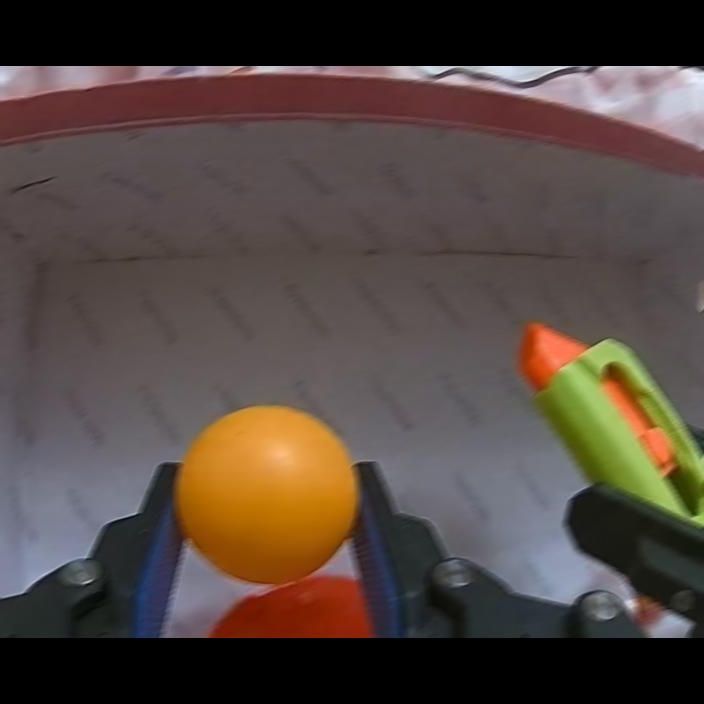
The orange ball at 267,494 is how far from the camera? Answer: The orange ball at 267,494 sits about 0.090 metres away.
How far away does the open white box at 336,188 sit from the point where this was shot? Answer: Roughly 0.152 metres from the viewpoint.
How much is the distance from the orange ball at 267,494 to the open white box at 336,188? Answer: Just about 0.100 metres.
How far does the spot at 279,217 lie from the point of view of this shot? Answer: Close to 0.165 metres.
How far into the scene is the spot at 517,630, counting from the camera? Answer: It's 0.067 metres away.
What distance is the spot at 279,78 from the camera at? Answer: About 0.103 metres from the camera.
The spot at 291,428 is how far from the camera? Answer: 0.100 metres or so.
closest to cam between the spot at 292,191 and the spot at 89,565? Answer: It's the spot at 89,565.
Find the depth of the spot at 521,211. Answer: The depth is 0.172 metres.
